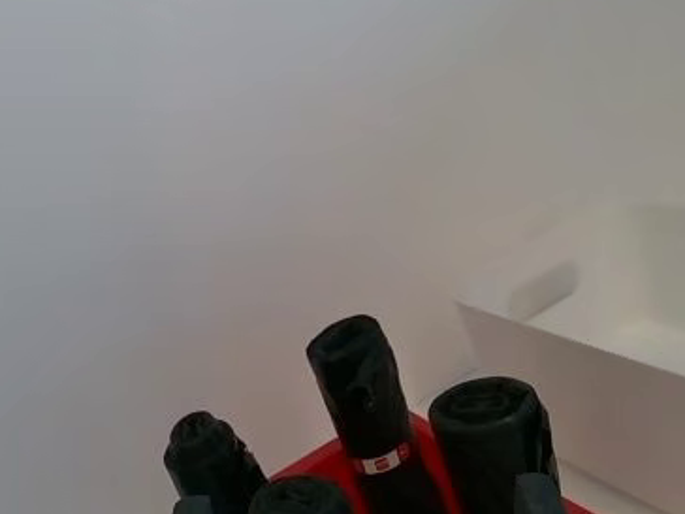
Between the spot at pixel (224, 482) and the spot at pixel (249, 302), the more distant from the lens is the spot at pixel (249, 302).
Between the spot at pixel (223, 224) and the spot at pixel (478, 76), the more distant from the lens is the spot at pixel (478, 76).
Between the spot at pixel (595, 89) and the spot at pixel (46, 264), the more distant from the lens is the spot at pixel (595, 89).
The distance between the lens and the spot at pixel (36, 511) is 0.496 m.
Going straight from the spot at pixel (249, 302) to the spot at pixel (36, 511) covers 0.203 m.
